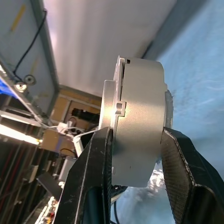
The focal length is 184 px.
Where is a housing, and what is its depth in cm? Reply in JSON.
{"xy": [141, 102], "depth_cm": 9.7}
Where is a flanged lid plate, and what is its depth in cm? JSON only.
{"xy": [110, 107], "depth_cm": 10.3}
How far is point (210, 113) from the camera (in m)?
0.22
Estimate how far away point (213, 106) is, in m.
0.22
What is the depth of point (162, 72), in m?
0.11
